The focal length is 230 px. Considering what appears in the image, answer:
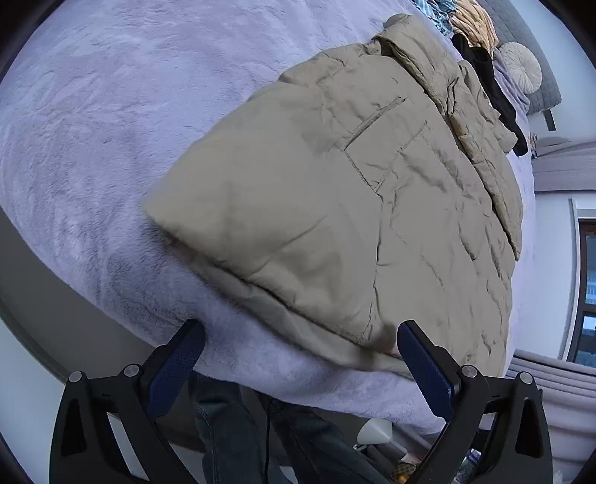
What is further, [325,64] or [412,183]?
[412,183]

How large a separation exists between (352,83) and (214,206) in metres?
0.15

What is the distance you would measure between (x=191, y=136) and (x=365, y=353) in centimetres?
15.1

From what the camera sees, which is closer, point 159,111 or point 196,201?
point 196,201

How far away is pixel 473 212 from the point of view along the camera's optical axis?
22.1 centimetres

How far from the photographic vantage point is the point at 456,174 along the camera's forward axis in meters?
0.21

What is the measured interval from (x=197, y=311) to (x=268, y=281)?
43 mm

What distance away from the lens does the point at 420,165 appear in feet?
0.61

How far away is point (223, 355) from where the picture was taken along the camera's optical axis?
0.354 feet

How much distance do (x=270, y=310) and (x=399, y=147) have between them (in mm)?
166

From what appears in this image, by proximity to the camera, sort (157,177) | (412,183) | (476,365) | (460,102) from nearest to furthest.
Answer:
1. (157,177)
2. (412,183)
3. (476,365)
4. (460,102)

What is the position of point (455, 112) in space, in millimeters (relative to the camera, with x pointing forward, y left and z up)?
(242, -227, 192)

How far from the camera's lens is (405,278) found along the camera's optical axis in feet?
0.44

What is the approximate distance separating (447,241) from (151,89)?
25.6cm

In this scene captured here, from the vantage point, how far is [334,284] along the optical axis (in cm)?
9.8

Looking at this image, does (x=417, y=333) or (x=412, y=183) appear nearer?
(x=417, y=333)

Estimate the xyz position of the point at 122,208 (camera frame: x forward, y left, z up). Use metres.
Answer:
(0.085, 0.081, 0.017)

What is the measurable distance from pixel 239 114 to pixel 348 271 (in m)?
0.09

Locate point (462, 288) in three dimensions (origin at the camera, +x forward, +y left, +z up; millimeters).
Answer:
(184, -162, -44)

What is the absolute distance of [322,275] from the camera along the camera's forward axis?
9.5cm

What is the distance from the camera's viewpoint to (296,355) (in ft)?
0.39

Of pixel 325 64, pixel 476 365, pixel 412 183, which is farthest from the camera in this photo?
pixel 476 365

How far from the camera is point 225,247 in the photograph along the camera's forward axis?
0.08 m
